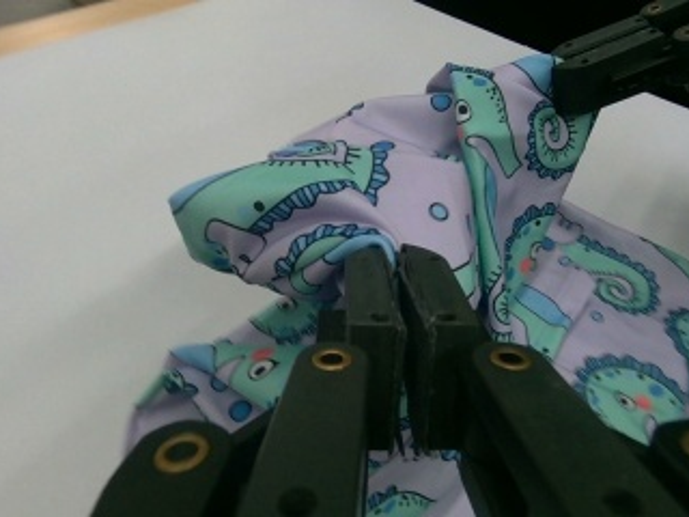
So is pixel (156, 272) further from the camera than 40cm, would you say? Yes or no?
no
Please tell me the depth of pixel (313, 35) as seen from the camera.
44.1cm
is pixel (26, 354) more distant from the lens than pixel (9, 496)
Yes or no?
yes
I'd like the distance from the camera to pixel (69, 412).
18.8cm
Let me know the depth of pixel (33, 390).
19.2cm
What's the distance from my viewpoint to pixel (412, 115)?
17.7cm
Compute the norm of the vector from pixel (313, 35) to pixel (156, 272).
30.6cm
